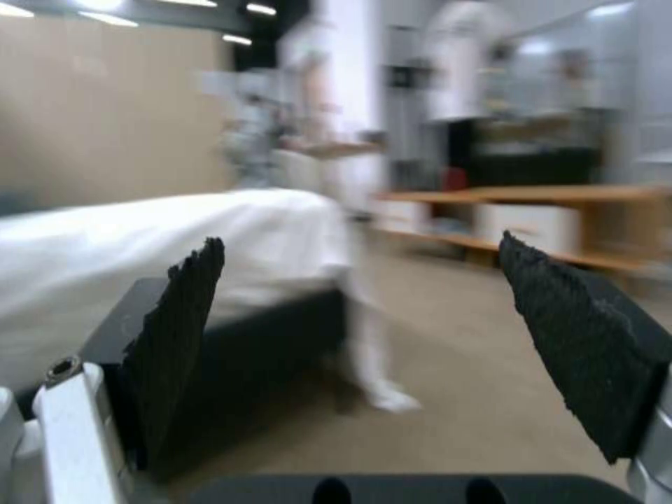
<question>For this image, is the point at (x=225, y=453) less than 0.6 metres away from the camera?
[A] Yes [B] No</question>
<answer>B</answer>
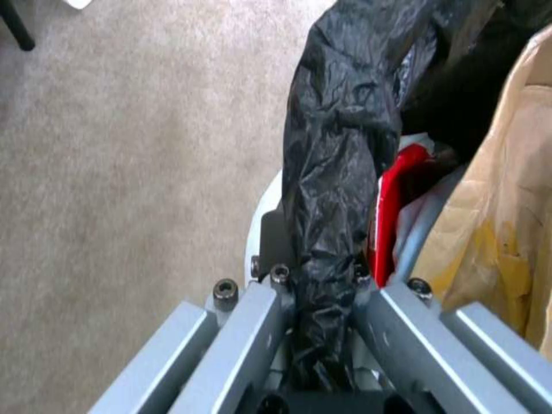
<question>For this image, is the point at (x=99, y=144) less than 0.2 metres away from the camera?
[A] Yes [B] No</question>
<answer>B</answer>
